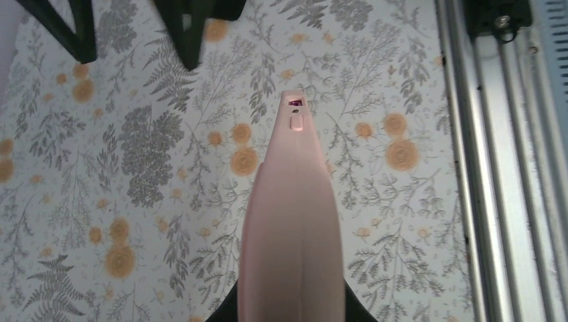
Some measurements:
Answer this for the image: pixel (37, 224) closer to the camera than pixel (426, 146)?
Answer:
Nope
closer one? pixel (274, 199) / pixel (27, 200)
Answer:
Pixel (274, 199)
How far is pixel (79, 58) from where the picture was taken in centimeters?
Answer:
21.6 centimeters
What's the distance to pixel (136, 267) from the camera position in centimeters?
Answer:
39.0 centimeters
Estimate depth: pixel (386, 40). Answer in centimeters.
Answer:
39.3 centimeters
